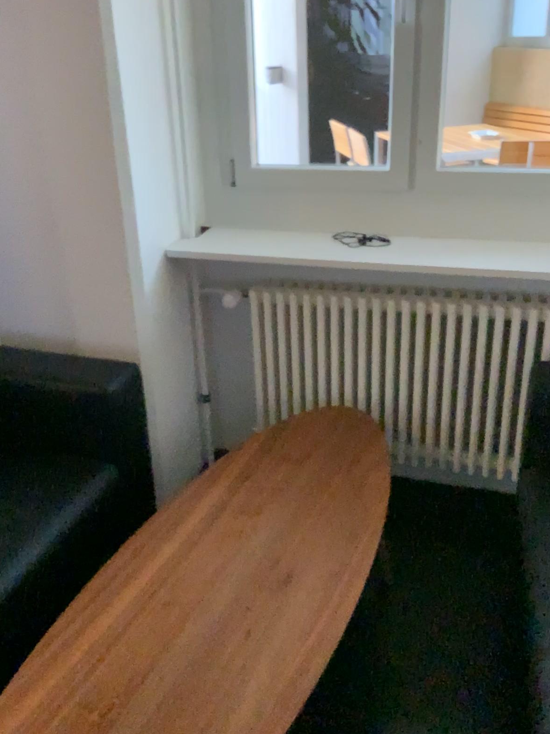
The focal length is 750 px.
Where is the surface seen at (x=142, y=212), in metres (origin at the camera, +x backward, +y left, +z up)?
(-2.22, 0.39, 0.46)

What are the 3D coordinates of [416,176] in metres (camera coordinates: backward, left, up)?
(-2.40, -0.45, 0.61)

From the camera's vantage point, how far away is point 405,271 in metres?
2.26

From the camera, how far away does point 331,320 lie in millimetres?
2469

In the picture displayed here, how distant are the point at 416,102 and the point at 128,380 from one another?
1.20m

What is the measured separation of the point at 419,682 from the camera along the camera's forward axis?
192cm

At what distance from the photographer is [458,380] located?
2449 millimetres

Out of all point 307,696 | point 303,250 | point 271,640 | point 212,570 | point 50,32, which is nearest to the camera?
point 271,640

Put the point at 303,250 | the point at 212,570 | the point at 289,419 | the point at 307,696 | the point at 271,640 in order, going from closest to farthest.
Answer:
the point at 271,640 → the point at 212,570 → the point at 307,696 → the point at 303,250 → the point at 289,419

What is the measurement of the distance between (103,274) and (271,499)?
0.86m

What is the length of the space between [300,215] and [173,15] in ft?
2.45

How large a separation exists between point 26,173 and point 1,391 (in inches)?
25.9

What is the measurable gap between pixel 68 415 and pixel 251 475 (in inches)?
21.2

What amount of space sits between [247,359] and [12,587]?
1.22 meters

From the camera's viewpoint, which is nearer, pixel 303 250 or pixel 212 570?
pixel 212 570

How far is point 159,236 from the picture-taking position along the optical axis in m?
2.34

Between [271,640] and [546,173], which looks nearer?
[271,640]

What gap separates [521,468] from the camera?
7.40ft

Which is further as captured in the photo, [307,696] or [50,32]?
[50,32]

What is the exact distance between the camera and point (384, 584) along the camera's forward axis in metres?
2.26

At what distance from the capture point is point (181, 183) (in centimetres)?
244

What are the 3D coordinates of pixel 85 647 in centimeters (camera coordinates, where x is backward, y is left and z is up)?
(-152, 38, -56)

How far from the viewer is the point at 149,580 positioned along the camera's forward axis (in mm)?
1706
